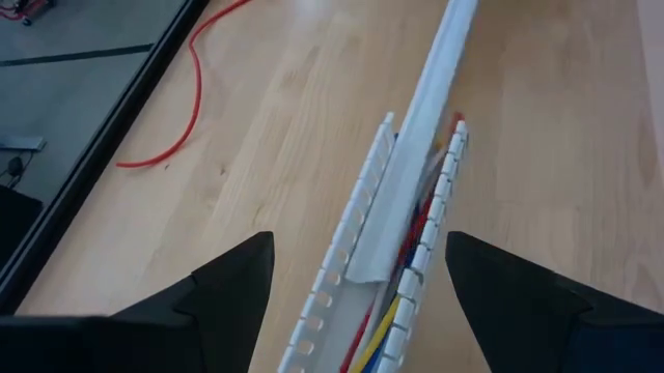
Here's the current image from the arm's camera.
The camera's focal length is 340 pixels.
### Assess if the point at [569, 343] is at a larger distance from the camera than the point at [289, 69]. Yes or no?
No

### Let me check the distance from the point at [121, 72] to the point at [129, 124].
2380 millimeters

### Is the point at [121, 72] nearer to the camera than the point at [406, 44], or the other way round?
The point at [406, 44]

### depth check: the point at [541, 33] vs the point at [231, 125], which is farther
The point at [231, 125]

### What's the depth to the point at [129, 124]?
388 millimeters

